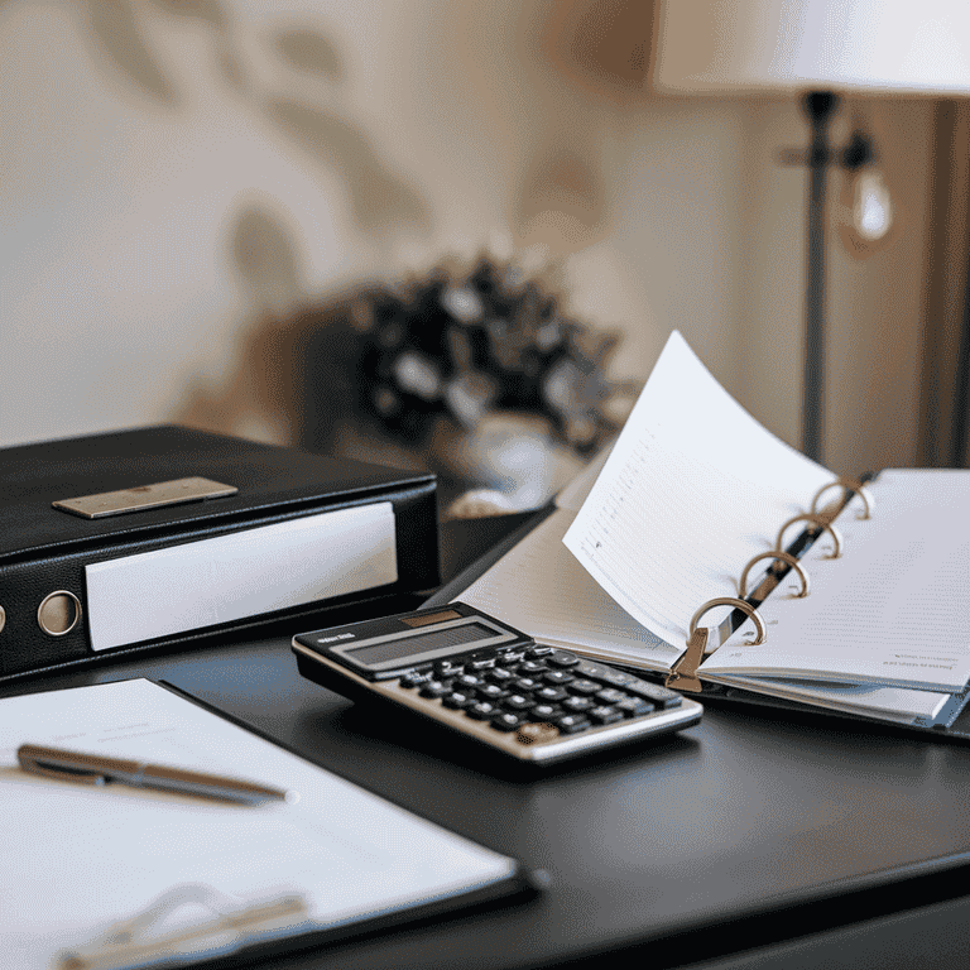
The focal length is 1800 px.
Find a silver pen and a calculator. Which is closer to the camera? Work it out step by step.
Silver pen: at (140, 774), depth ≈ 58.6 cm
Calculator: at (490, 682), depth ≈ 65.1 cm
Comparison: 58.6 < 65.1
Closer: silver pen
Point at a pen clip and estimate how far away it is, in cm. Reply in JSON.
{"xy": [54, 769], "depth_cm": 59.9}
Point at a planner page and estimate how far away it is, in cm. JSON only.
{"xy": [686, 498], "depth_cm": 79.1}
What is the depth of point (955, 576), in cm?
74.9
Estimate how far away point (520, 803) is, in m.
0.592
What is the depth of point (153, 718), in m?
0.642
